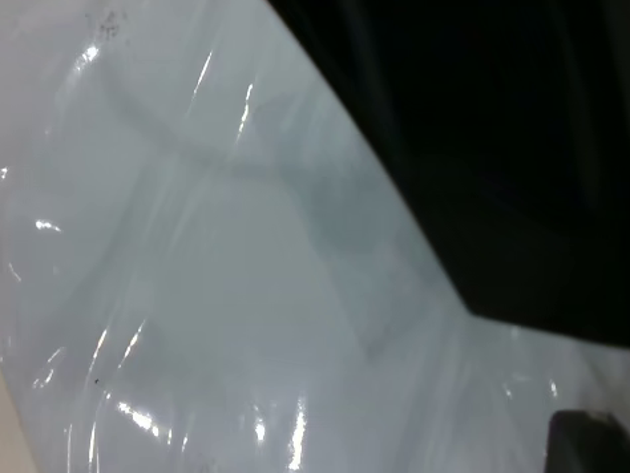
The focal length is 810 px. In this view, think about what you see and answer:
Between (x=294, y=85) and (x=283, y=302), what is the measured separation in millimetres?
77

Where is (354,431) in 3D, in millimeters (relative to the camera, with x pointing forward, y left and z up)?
(251, -12, -61)

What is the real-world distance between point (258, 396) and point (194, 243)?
2.23 inches

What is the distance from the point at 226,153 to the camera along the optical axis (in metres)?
0.28

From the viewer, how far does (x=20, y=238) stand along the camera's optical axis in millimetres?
289

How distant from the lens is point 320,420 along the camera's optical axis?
25.4cm

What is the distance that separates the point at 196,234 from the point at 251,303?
3.2cm

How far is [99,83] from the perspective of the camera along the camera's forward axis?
0.30 m

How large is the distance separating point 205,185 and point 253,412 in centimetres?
8.0

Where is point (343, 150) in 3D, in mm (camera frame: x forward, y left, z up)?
(274, -10, 29)

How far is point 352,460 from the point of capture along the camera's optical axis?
24.9cm

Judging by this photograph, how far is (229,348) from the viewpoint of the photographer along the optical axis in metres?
0.27

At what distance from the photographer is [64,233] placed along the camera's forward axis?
286mm

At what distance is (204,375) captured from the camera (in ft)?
0.87

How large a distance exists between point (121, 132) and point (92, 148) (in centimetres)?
1.2

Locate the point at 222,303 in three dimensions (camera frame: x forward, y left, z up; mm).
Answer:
(269, 31, -23)

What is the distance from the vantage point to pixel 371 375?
254mm
